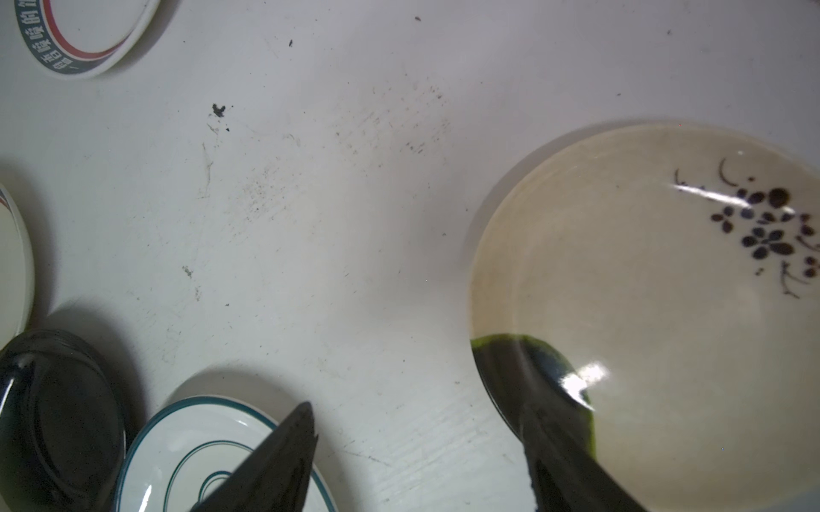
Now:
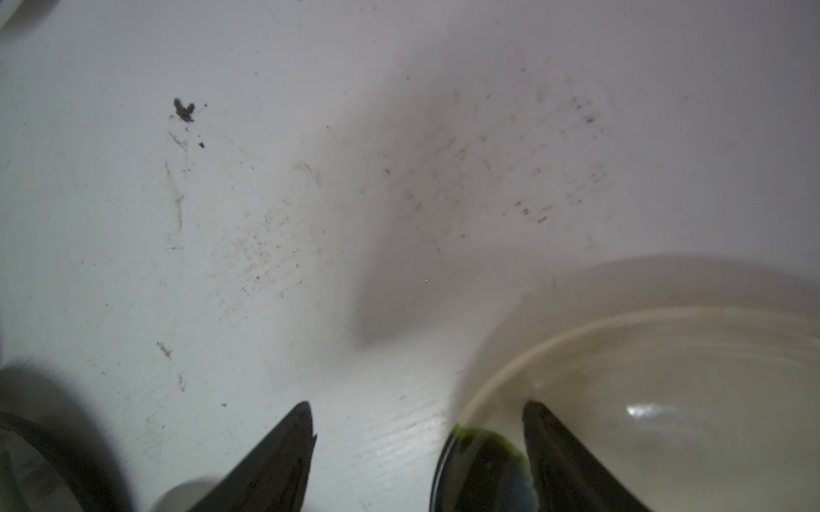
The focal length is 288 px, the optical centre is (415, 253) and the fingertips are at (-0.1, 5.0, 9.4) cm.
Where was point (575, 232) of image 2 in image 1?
[437, 156]
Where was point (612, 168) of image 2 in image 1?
[452, 120]
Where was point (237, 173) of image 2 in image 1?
[248, 144]
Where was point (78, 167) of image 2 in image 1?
[142, 152]
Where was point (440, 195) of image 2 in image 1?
[366, 144]
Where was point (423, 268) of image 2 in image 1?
[358, 188]
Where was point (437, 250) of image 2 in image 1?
[366, 176]
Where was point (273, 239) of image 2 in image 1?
[269, 182]
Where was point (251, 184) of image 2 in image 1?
[257, 150]
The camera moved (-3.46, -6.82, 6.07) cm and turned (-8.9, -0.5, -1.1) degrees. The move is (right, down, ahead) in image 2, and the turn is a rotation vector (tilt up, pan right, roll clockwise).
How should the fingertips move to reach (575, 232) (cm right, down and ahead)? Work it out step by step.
Same point in image 1: (437, 156)
Lens distortion: small
Corrected for the turn = (437, 156) rotated by (8.9, 0.5, 1.1) degrees = (444, 103)
Shift in x = 444 - 575 = -131 px
Pixels from centre = 444 - 415 = 29 px
Depth = (focal length × move right - pixels from centre × move ahead) / shift = (288 × (-3.46) - 29 × 6.07) / (-131) = (-996.48 - 176.03) / (-131) = -1172.51 / (-131) = 9.0 cm
Right of the camera = (x - centre x) × depth / focal length = (575 - 415) × 9.0 / 288 = 5.0 cm
Down from the camera = (y - centre y) × depth / focal length = (232 - 253) × 9.0 / 288 = -0.7 cm
Offset = (right, down, depth) - fingertips = (5.0, -0.7, 9.0) - (-0.1, 5.0, 9.4) = (5.1, -5.7, -0.4) cm
Between the fingers? no
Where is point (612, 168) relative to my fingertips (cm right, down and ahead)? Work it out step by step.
Same point in image 1: (452, 120)
Lens distortion: small
Corrected for the turn = (452, 120) rotated by (8.9, 0.5, 1.1) degrees = (461, 62)
Shift in x = 461 - 612 = -151 px
Pixels from centre = 461 - 415 = 46 px
Depth = (focal length × move right - pixels from centre × move ahead) / shift = (288 × (-3.46) - 46 × 6.07) / (-151) = (-996.48 - 279.22) / (-151) = -1275.7 / (-151) = 8.4 cm
Right of the camera = (x - centre x) × depth / focal length = (612 - 415) × 8.4 / 288 = 5.7 cm
Down from the camera = (y - centre y) × depth / focal length = (168 - 253) × 8.4 / 288 = -2.5 cm
Offset = (right, down, depth) - fingertips = (5.7, -2.5, 8.4) - (-0.1, 5.0, 9.4) = (5.8, -7.5, -1.0) cm
Between the fingers? no
